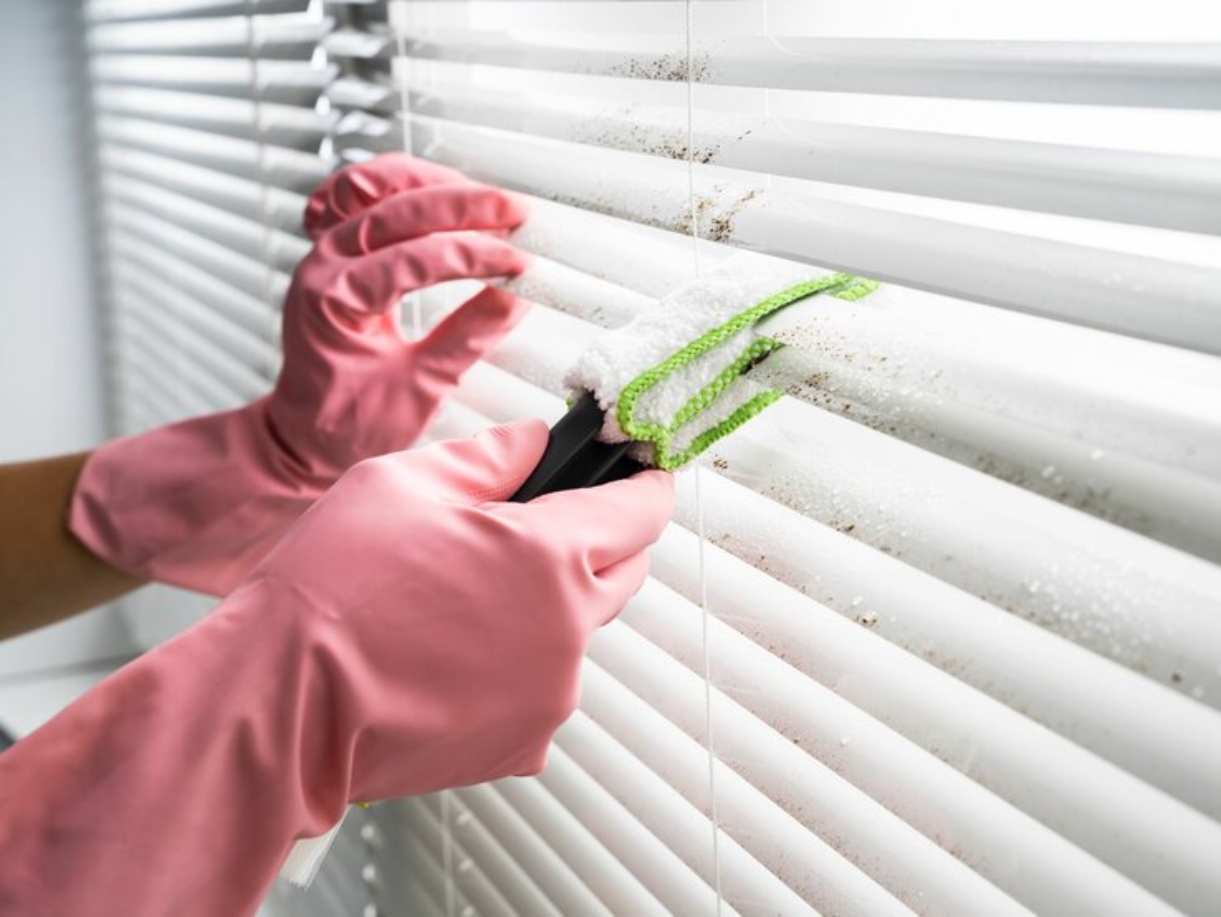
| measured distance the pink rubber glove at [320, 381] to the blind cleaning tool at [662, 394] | 201 mm. |
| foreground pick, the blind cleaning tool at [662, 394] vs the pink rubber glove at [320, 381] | The blind cleaning tool. |
